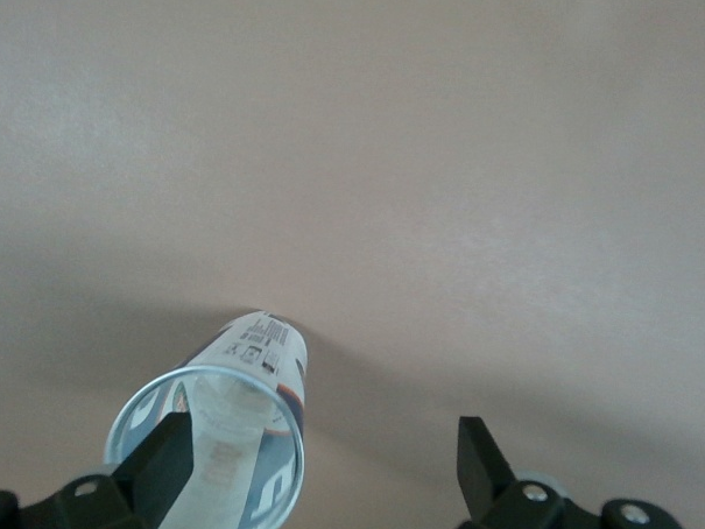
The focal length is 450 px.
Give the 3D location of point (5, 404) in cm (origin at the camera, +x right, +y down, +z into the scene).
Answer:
(-27.7, 11.2, 35.8)

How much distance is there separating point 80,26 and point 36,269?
19.7 cm

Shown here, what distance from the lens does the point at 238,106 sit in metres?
0.370

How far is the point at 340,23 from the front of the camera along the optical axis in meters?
0.375

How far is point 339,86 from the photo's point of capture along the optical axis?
14.80 inches

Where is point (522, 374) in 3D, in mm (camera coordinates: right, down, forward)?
(149, 96, 392)

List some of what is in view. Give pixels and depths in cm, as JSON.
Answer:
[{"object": "tennis can", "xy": [252, 382], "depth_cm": 20.4}]

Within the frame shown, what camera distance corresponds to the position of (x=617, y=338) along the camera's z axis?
399 millimetres

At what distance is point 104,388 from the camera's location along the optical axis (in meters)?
0.364

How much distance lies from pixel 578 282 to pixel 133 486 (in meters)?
0.382

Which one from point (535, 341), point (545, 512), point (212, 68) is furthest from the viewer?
point (535, 341)

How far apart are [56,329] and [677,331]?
534 millimetres

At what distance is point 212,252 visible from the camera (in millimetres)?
369

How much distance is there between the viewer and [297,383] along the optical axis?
0.248 meters

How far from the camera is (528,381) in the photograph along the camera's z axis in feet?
1.288

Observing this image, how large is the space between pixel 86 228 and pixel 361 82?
254 mm

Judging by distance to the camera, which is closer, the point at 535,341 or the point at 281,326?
the point at 281,326

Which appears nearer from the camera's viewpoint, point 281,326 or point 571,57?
point 281,326
